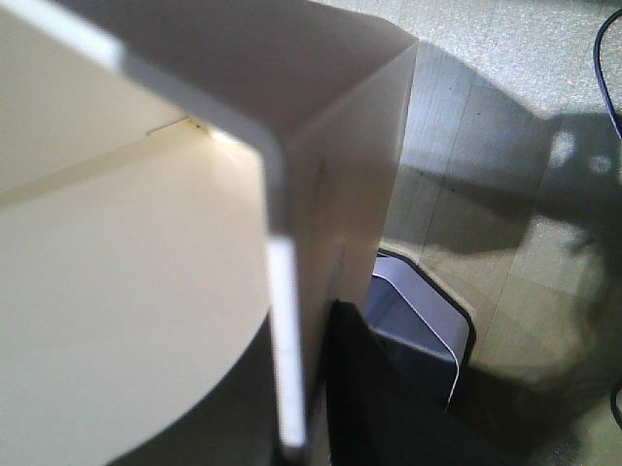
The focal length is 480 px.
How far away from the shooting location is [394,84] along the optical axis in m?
0.161

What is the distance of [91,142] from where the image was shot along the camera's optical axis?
16.31 inches

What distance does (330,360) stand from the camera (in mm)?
88

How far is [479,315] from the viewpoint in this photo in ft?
2.666

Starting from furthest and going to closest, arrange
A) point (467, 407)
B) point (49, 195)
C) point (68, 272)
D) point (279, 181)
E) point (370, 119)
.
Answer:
1. point (467, 407)
2. point (49, 195)
3. point (68, 272)
4. point (370, 119)
5. point (279, 181)

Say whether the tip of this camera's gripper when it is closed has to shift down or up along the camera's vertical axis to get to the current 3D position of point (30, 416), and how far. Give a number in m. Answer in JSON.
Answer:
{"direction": "down", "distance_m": 0.055}

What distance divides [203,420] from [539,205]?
751 mm

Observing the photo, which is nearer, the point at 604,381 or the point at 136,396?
the point at 136,396

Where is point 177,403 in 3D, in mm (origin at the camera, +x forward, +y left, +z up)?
(220, 61, -85)

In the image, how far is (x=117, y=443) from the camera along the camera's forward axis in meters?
0.204

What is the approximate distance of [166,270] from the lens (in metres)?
0.296

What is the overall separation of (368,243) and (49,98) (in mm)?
286

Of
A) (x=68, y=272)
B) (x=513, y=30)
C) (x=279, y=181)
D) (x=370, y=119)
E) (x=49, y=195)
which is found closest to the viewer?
(x=279, y=181)

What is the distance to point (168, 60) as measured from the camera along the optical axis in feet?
0.247

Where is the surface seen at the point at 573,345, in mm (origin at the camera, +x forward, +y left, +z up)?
(745, -398, -197)

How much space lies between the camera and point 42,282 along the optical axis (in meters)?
0.271

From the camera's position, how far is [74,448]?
20.0 centimetres

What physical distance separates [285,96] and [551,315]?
741 millimetres

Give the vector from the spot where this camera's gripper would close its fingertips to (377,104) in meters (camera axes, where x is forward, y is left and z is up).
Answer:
(0.018, -0.018, 0.062)

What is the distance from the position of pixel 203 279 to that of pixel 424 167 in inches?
22.21

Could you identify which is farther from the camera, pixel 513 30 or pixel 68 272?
pixel 513 30

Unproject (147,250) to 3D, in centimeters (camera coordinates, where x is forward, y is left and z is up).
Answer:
(31.2, 10.7, -2.2)

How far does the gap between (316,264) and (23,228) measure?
299mm

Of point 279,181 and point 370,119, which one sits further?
point 370,119

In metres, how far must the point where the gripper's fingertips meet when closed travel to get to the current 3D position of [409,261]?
0.754

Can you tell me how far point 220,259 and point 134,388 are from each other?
10.9 cm

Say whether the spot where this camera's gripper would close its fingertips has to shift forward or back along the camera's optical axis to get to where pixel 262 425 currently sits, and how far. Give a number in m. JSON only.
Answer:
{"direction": "back", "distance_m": 0.053}
